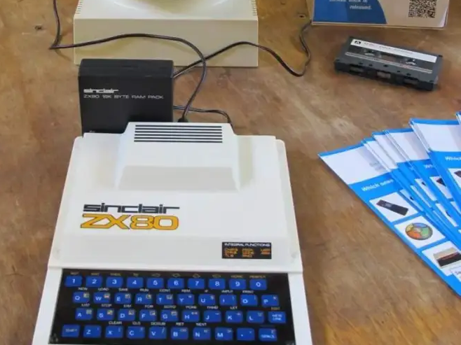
Input: At what distance from the camera does the white monitor stand appear?
[1] 444 mm [2] 970 mm
Output: 2
Input: At what distance from the camera does the sinclair zx80 computer appear?
[1] 764 mm [2] 1553 mm [3] 376 mm
Output: 1
Input: At what distance from the camera does the computer keyboard @ <174, 310> appear?
[1] 732 mm [2] 429 mm
Output: 1
Input: At what distance from the camera does the spot at <223, 70> appear?
[1] 986 mm [2] 533 mm
Output: 1
Input: At what distance from the camera does the spot at <457, 277> appear?
[1] 766 mm [2] 2096 mm [3] 463 mm [4] 1267 mm
Output: 1
Input: At what distance from the camera does the spot at <334, 225> appear?
[1] 810 mm [2] 1779 mm [3] 3907 mm
Output: 1
